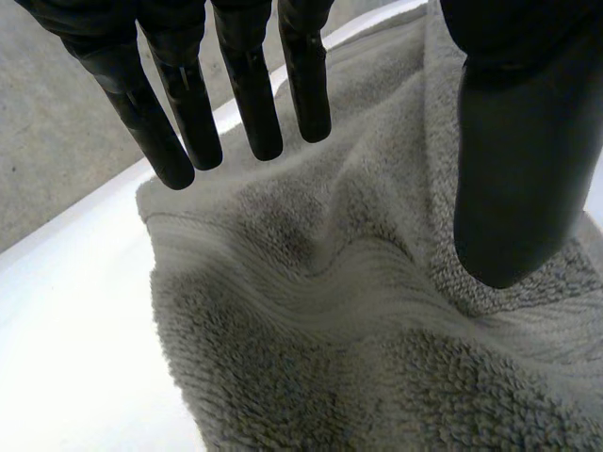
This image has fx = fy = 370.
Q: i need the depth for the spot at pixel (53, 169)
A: 25.6 in
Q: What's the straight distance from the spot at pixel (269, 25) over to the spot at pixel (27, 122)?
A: 21.0 in
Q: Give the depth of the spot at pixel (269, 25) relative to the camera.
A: 33.2 in
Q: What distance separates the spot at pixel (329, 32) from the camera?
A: 37.1 in
